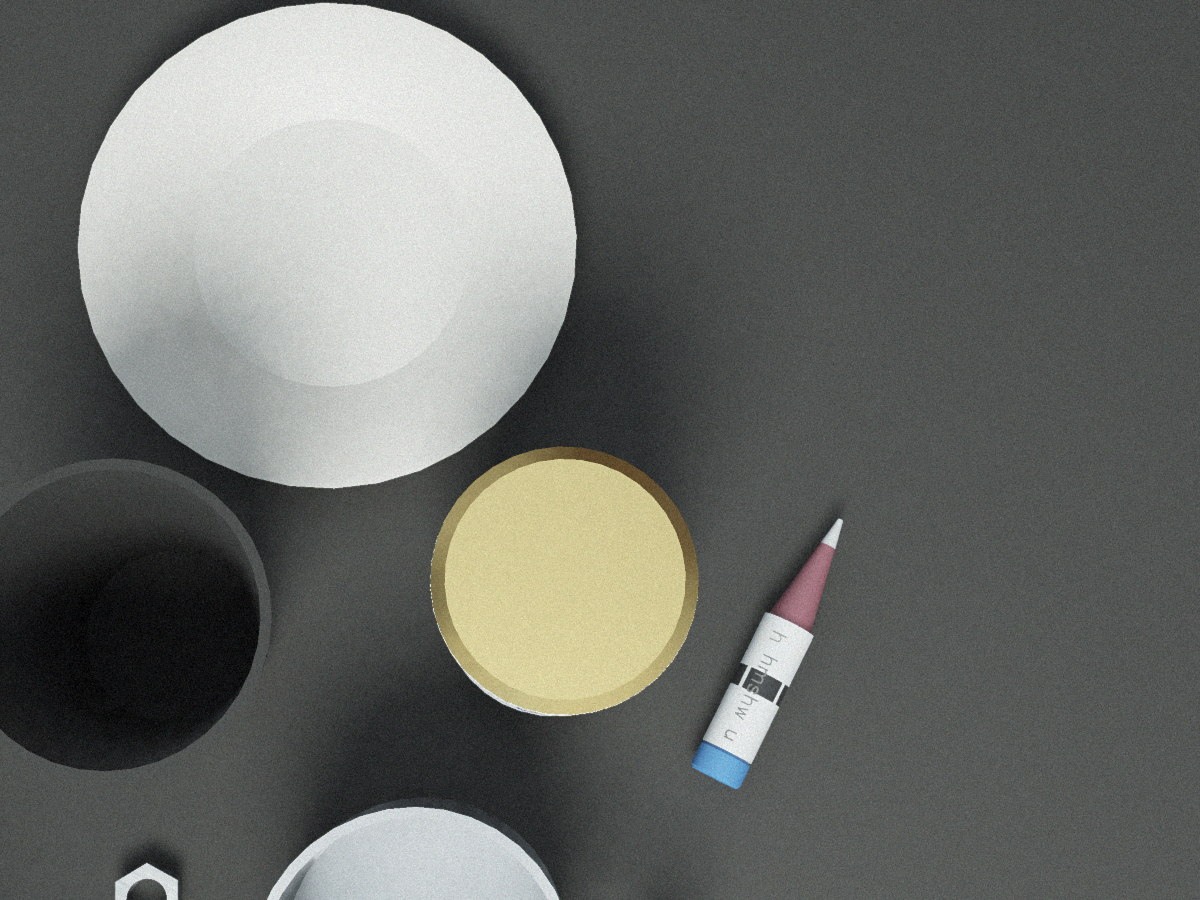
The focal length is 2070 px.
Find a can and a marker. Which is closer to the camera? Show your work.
Can: pixel (564, 581), depth ≈ 56.6 cm
Marker: pixel (765, 672), depth ≈ 65.8 cm
Compare the depths: 56.6 < 65.8
Closer to the camera: can
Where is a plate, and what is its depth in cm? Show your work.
Pixel: (327, 245)
Opposite edges: (106, 355), (548, 134)
Size in the image = √((548 - 106)² + (355 - 134)²) = 494 px
Real size ≈ 15.9 cm
Distance = focal length · real size / size in the image = 2070 · 15.9 / 494 = 66.6 cm
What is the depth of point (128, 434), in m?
0.676
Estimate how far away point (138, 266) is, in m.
0.671
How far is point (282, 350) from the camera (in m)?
0.678
